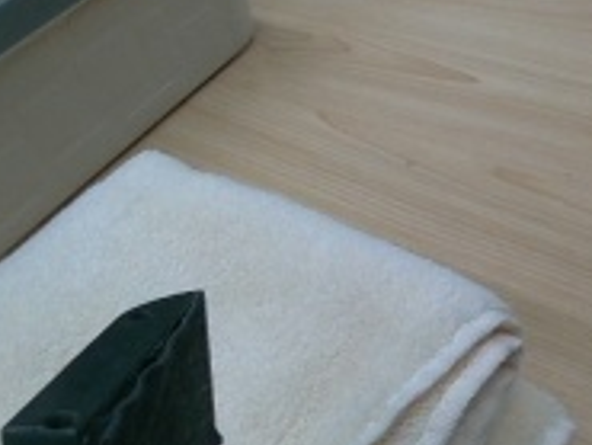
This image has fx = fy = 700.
Which one is deeper in the image, the spot at (420, 148) or the spot at (526, 312)? Tell me briefly. The spot at (420, 148).
Estimate how far from the lens the spot at (513, 324) is. Tell me briefly. 17.1 cm, roughly.
Depth of the spot at (145, 136) from the viewer? Tell me briefly. Its depth is about 34.4 cm.
What's farther from the viewpoint: the spot at (100, 292) or the spot at (571, 20)? Tell me briefly. The spot at (571, 20) lies farther out.
Find the distance between the spot at (68, 212) and the camera. Tell me briefly. The camera is 22.7 cm from the spot at (68, 212).
